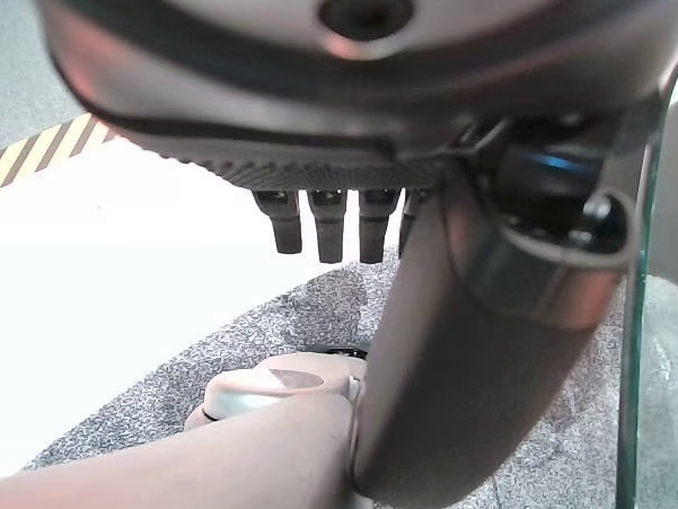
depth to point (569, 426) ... 46.3 cm
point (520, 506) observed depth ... 42.8 cm
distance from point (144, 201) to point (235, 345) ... 27.7 cm
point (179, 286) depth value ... 52.0 cm
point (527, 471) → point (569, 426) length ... 9.1 cm
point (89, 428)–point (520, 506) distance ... 57.7 cm
